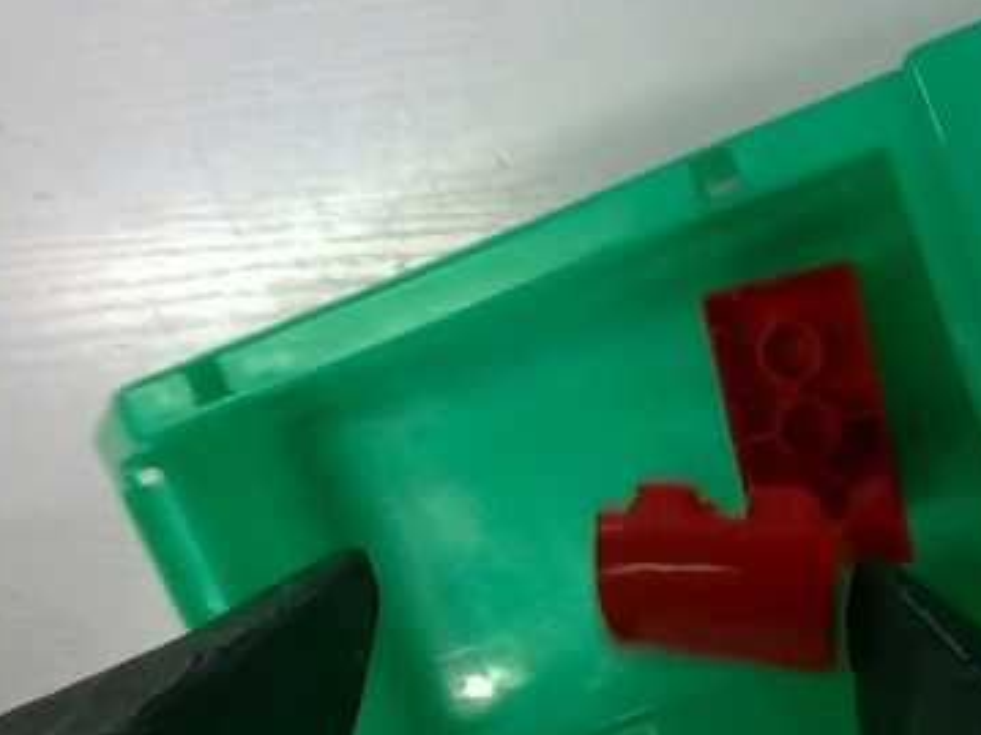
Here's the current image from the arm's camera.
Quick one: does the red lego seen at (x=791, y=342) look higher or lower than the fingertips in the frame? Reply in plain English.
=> In the frame, the red lego seen at (x=791, y=342) appears higher than the fingertips.
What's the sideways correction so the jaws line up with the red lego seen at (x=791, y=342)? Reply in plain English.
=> Lining my fingers up with the red lego seen at (x=791, y=342) takes a sideways move of 3 cm right.
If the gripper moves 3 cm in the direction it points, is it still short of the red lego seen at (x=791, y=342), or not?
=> Yes
